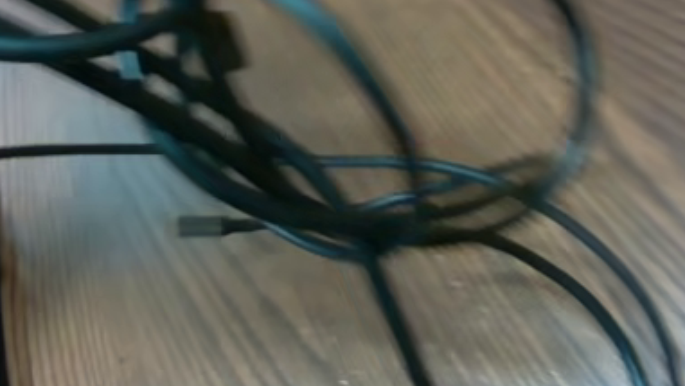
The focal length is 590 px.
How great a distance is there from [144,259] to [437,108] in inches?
7.65

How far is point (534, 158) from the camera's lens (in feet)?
0.835

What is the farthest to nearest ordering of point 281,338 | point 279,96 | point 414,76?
point 279,96
point 414,76
point 281,338

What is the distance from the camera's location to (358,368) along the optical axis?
0.821ft

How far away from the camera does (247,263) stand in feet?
1.011

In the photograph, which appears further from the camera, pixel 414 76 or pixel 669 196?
pixel 414 76

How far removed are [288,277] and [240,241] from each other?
42 millimetres

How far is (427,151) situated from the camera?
0.283 meters

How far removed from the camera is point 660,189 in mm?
224

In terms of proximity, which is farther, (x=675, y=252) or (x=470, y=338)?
(x=470, y=338)

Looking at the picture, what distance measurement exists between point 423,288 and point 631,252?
0.083 metres

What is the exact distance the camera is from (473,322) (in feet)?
0.772

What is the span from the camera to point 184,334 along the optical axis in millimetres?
308

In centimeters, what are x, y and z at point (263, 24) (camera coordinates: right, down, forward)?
(-5.2, -11.1, 39.1)

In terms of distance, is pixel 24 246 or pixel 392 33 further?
pixel 24 246

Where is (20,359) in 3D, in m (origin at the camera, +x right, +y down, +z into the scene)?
(-0.209, 0.108, 0.366)

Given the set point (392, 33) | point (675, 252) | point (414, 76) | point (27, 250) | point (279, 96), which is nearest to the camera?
point (675, 252)

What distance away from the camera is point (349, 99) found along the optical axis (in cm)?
32.3

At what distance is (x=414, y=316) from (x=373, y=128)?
10.5 centimetres

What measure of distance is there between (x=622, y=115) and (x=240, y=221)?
196mm

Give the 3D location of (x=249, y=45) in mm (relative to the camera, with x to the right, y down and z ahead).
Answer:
(-62, -96, 388)

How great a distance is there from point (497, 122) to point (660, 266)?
9.5cm

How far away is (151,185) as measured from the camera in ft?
1.232
